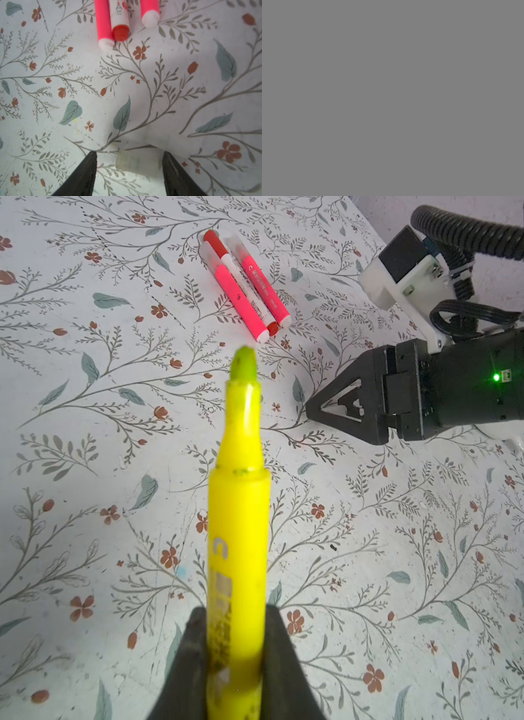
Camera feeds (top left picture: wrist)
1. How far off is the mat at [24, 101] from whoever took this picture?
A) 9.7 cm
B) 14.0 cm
B
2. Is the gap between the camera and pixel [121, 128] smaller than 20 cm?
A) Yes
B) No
A
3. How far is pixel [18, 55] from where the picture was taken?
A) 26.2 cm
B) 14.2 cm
B
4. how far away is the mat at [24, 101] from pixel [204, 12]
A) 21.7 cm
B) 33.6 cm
A
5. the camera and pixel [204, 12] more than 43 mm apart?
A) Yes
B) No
A
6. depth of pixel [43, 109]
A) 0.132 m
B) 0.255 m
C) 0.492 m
A
